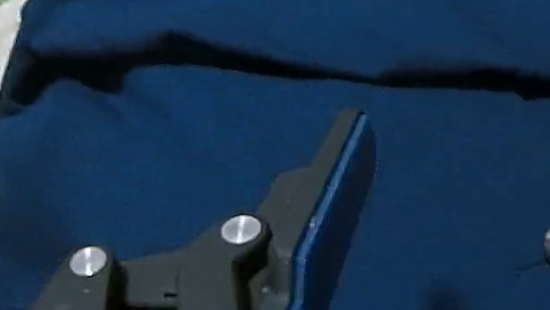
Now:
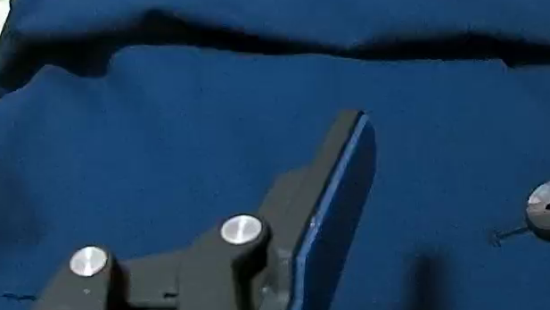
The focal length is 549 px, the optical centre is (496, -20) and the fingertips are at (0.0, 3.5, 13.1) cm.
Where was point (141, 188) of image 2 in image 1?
[170, 215]
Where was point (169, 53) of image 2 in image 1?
[189, 74]
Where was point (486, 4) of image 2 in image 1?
[500, 33]
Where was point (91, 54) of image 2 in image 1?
[107, 71]
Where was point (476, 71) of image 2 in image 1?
[493, 104]
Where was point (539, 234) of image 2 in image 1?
out of view
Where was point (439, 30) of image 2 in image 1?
[456, 60]
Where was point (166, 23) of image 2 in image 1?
[184, 44]
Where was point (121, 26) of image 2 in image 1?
[138, 45]
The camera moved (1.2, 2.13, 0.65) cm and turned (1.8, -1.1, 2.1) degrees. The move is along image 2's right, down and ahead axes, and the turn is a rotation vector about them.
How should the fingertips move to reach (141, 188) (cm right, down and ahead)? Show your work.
In image 1: (170, 215)
Lens distortion: too large to triangulate
Depth by eye ~ 15.3 cm
Right of the camera ~ -12.5 cm
Down from the camera ~ 7.3 cm
From the fingertips = (right, down, depth) - fingertips = (-12.5, 7.3, 15.3) - (0.0, 3.5, 13.1) = (-12.5, 3.8, 2.2) cm
Between the fingers? no
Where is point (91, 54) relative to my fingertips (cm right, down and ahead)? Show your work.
In image 1: (107, 71)
Lens distortion: too large to triangulate
Depth by eye ~ 20.4 cm
Right of the camera ~ -19.0 cm
Down from the camera ~ 3.5 cm
From the fingertips = (right, down, depth) - fingertips = (-19.0, 3.5, 20.4) - (0.0, 3.5, 13.1) = (-19.0, 0.0, 7.3) cm
Between the fingers? no
